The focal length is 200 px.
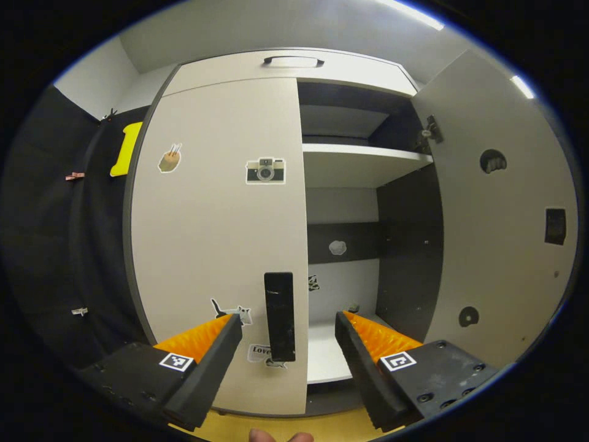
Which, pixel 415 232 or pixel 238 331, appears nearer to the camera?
pixel 238 331

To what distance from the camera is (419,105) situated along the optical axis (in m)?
0.261

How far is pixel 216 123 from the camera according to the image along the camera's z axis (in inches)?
9.38

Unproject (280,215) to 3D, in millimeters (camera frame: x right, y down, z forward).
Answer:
(-16, -7, 234)

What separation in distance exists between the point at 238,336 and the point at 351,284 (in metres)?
0.525

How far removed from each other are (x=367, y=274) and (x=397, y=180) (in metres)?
0.341

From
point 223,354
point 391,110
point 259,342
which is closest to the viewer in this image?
point 223,354

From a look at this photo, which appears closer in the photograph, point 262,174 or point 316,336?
point 262,174

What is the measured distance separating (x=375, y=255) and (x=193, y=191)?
0.556 meters

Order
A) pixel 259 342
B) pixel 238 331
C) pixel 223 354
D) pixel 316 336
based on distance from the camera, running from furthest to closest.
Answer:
pixel 316 336 → pixel 259 342 → pixel 238 331 → pixel 223 354

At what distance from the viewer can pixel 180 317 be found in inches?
8.52

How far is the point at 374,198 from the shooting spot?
0.598m

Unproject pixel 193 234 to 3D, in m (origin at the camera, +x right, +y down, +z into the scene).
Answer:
(-0.128, 0.020, 0.226)

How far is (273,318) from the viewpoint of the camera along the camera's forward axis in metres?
0.190

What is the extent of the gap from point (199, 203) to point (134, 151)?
0.175 m

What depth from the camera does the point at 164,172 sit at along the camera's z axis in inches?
8.92

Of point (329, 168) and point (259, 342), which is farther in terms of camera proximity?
point (329, 168)

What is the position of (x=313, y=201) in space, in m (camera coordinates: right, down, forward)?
(0.061, -0.069, 0.609)

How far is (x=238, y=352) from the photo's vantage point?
0.218 m

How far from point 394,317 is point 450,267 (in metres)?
0.285

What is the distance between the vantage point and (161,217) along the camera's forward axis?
0.223 m

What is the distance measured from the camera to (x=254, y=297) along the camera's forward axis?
8.89 inches

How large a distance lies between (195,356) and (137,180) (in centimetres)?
28.2
